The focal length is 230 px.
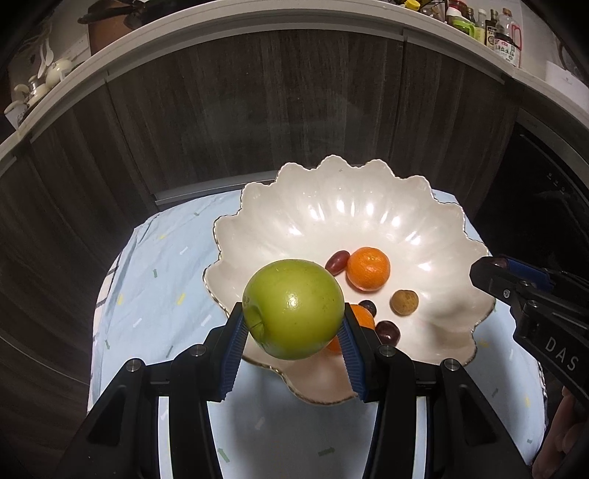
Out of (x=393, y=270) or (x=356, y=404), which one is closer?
(x=356, y=404)

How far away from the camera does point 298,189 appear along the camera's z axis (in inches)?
11.13

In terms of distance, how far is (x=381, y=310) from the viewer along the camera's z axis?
0.216 m

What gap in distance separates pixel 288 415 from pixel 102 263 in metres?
0.860

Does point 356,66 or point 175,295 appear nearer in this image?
point 175,295

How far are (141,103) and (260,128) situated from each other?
0.258 m

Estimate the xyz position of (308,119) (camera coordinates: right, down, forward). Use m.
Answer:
(0.033, -0.262, 0.399)

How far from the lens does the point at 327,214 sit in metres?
0.294

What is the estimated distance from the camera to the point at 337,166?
28.6 centimetres

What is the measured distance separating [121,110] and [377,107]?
0.535m

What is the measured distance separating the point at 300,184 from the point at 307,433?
0.279m

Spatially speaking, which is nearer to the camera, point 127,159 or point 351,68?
point 351,68

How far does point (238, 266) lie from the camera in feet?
0.714

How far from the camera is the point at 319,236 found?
285 millimetres

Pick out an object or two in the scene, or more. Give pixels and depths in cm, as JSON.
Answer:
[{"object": "green apple", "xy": [293, 309], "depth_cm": 8.5}]

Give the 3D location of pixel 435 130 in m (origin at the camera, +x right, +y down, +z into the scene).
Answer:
(0.351, -0.293, 0.416)

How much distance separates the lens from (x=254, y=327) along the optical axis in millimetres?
89

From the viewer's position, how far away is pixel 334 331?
0.308 feet
